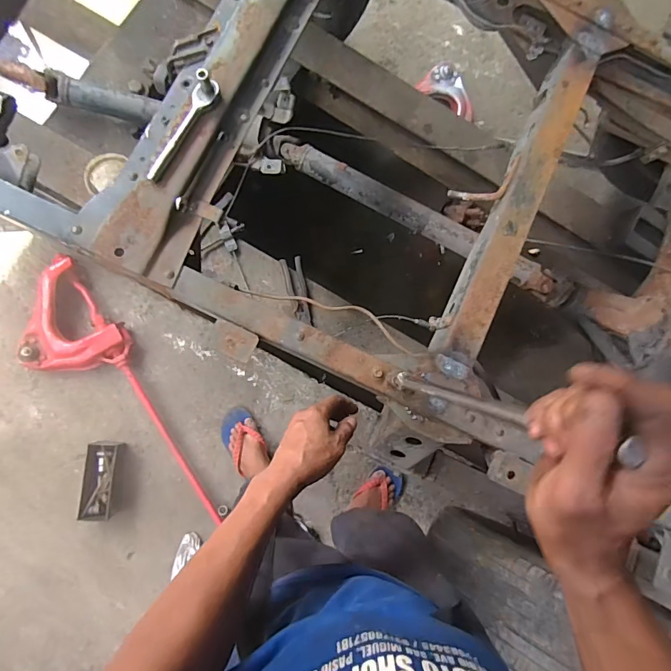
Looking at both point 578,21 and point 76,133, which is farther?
point 76,133

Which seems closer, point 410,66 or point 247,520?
point 247,520

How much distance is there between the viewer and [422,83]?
4.614 ft

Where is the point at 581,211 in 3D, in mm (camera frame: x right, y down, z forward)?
(702, -354, 1217)

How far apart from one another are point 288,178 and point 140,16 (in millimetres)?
557

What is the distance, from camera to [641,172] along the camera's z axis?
4.045 ft

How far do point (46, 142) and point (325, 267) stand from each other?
33.73 inches

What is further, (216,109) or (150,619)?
(216,109)

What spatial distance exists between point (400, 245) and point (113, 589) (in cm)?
134.2

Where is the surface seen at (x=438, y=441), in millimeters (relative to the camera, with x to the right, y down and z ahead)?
(166, 171, 687)

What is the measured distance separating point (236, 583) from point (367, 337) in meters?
0.743

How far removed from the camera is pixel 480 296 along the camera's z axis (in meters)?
0.724

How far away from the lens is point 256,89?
733mm

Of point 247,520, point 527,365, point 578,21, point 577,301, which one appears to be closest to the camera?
point 247,520

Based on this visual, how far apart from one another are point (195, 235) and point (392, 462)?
53.7 cm

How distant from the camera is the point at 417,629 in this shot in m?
0.365

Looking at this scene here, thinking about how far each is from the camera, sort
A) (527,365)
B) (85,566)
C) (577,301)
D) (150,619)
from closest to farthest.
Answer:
(150,619) → (577,301) → (85,566) → (527,365)

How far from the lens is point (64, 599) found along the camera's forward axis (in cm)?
112.5

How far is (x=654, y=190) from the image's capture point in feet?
4.012

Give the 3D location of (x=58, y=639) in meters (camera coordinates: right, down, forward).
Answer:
(-0.719, 0.791, 1.107)

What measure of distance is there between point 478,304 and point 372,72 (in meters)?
0.815

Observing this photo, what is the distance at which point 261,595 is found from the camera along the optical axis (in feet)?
1.566

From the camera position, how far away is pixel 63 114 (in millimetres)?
1045
